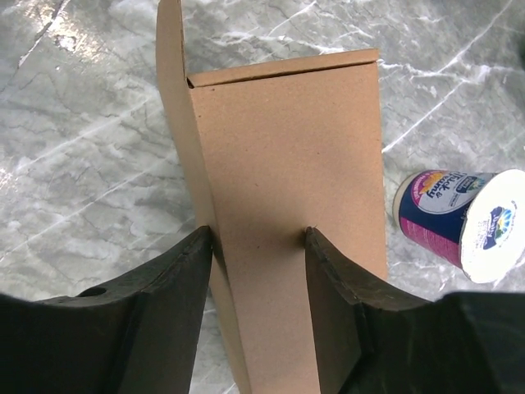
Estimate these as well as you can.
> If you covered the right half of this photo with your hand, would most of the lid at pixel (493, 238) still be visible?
no
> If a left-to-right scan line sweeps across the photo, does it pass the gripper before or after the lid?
before
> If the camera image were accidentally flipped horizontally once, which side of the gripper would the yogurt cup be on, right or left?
left
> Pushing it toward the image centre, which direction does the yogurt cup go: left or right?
left
